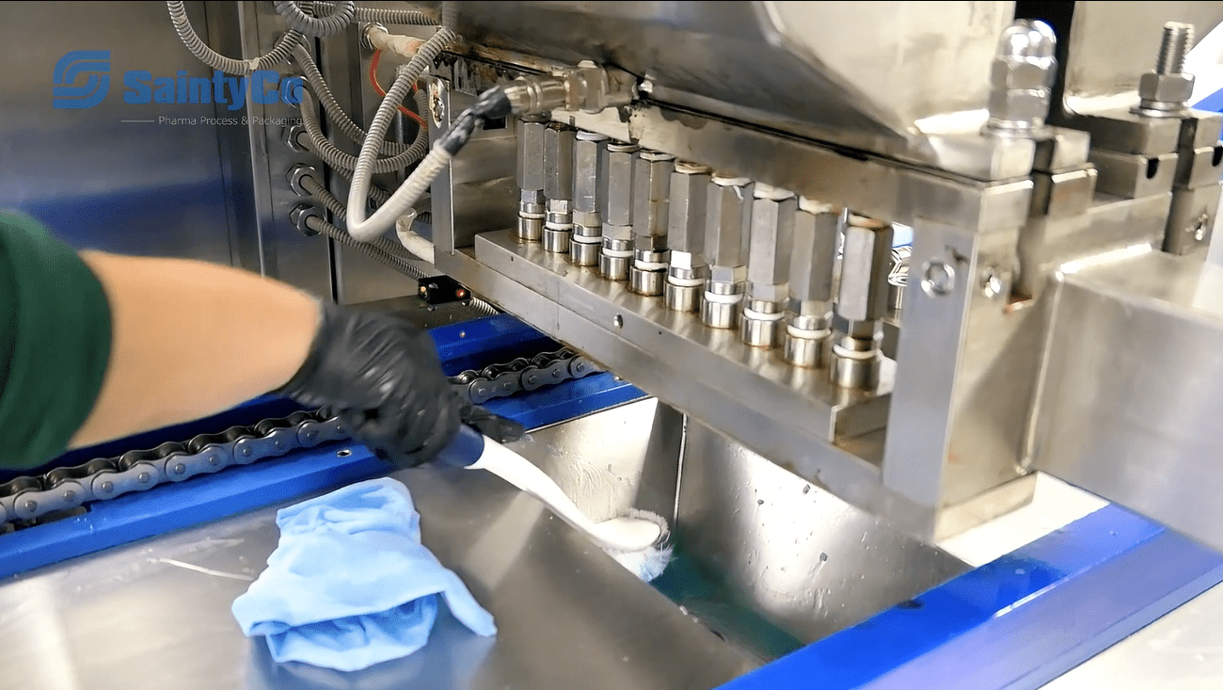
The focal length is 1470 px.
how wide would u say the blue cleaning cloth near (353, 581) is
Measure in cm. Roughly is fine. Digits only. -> 16
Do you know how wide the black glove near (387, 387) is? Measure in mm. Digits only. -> 91
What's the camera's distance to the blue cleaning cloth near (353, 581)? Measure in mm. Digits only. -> 1077
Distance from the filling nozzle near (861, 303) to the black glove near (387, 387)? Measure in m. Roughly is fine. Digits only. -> 0.35
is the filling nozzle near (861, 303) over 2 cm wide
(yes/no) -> yes
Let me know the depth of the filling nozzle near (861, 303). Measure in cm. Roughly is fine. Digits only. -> 94
